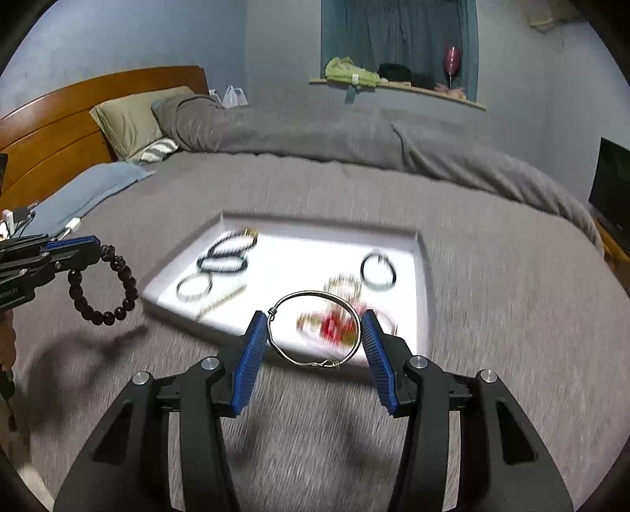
For the log: distance between the spot at pixel (x=205, y=298) and the spot at pixel (x=200, y=407)?
Options: 5.2 cm | 21.6 cm | 10.6 cm
21.6 cm
Of the spot at pixel (x=205, y=298) and the spot at pixel (x=200, y=407), is the latter farther from the camera?
Options: Yes | No
No
What is the true 3D distance from the spot at pixel (x=241, y=262) to the spot at pixel (x=471, y=331)?
Options: 120.3 cm | 58.0 cm | 13.5 cm | 28.0 cm
28.0 cm
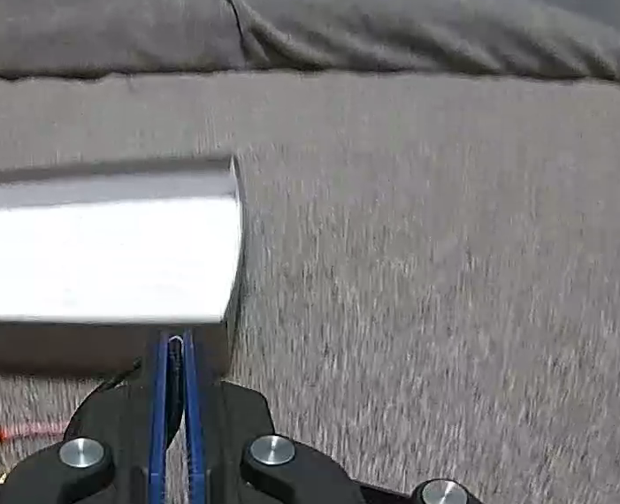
For the log: distance between the spot at pixel (x=152, y=163) and the spot at pixel (x=164, y=332)?
Options: 19.4 cm | 33.1 cm
19.4 cm
Of the spot at pixel (x=88, y=34) and the spot at pixel (x=144, y=147), is the latter farther from the camera?
Options: Yes | No
No
What is the true 3D distance from the spot at pixel (x=55, y=263) to the spot at pixel (x=88, y=34)?
Options: 31.0 cm | 17.4 cm | 55.5 cm | 99.2 cm
55.5 cm
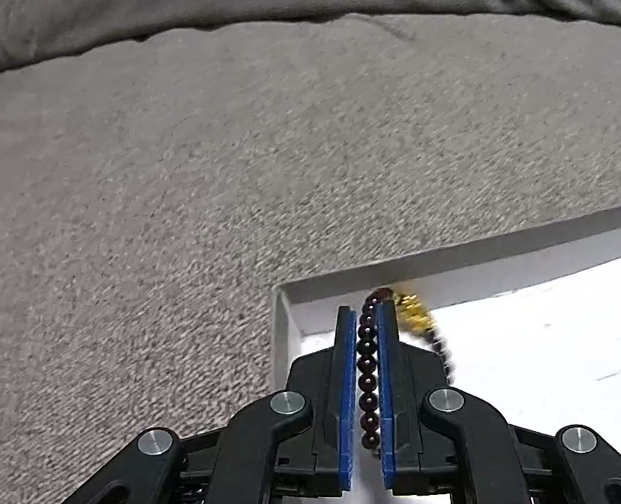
For the log: distance between the spot at pixel (x=575, y=78) and the spot at pixel (x=124, y=276)?
Options: 23.4 cm | 39.1 cm | 14.0 cm
39.1 cm
Of the spot at pixel (x=508, y=416) and the spot at pixel (x=575, y=78), is the latter farther from the camera?
Options: Yes | No
Yes
What is the true 3D distance from the spot at pixel (x=508, y=416) to the spot at pixel (x=250, y=374)?
Options: 4.8 cm | 21.8 cm | 10.2 cm | 2.3 cm
10.2 cm
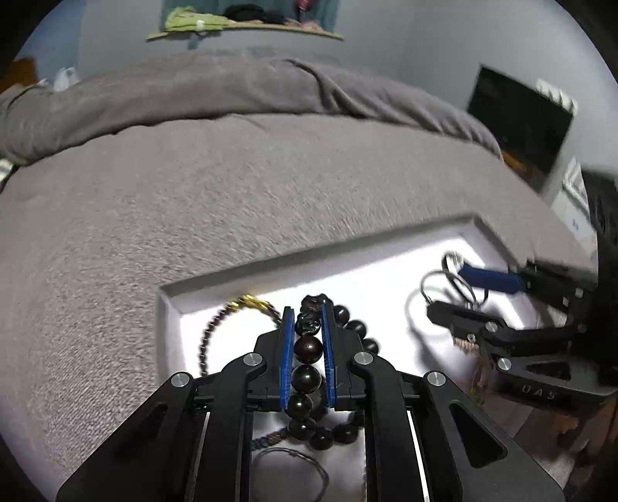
For the log: distance between the spot at pixel (x=145, y=120) and the spot at pixel (x=418, y=198)?
Options: 82.6 cm | 52.8 cm | 33.8 cm | 21.6 cm
52.8 cm
Of the spot at pixel (x=383, y=290) and the spot at pixel (x=418, y=198), is the latter farther from the camera?
Options: No | Yes
Yes
What is the true 3D distance from the spot at pixel (x=114, y=187) to the spot at pixel (x=383, y=290)?
Options: 17.0 cm | 33.3 cm
33.3 cm
